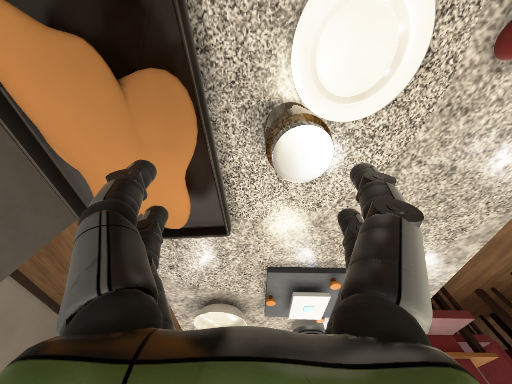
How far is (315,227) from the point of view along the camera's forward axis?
0.634 meters

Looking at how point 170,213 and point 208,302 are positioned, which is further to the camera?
point 208,302

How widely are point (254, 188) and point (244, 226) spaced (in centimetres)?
15.9

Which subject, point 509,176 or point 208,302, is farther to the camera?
point 208,302

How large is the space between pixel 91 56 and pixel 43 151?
1.264 feet

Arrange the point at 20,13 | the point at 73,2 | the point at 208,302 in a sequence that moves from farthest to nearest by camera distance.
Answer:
the point at 208,302, the point at 73,2, the point at 20,13

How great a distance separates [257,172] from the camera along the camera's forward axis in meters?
0.520

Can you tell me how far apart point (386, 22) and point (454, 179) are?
46.6 centimetres

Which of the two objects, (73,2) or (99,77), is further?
(73,2)

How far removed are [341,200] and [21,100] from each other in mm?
717

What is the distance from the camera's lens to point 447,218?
0.604m

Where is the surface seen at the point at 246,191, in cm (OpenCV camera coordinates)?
(-2.9, -0.2, 55.6)

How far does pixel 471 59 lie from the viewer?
37.4 centimetres

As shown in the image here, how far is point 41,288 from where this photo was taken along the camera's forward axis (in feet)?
8.695

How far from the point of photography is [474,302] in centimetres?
271.2

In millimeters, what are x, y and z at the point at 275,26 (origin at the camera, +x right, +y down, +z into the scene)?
(37, -315, 350)

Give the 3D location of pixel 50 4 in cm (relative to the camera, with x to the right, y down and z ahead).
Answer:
(-37.1, -33.8, 33.1)

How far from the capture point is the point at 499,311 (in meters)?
2.277

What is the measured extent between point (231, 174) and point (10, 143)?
1819 mm

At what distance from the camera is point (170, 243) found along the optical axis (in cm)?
68.8

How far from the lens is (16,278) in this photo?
239.2 centimetres

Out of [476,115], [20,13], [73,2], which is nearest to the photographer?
[20,13]

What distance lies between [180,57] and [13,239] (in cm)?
190.9
